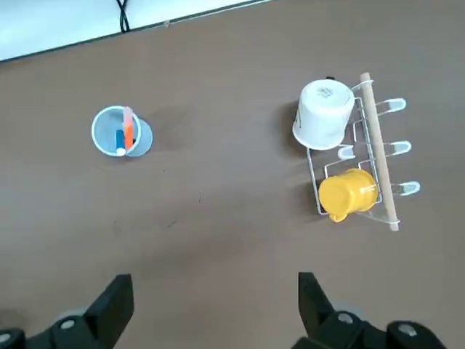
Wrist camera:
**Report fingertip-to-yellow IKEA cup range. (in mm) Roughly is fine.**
345

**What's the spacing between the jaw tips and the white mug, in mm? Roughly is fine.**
370

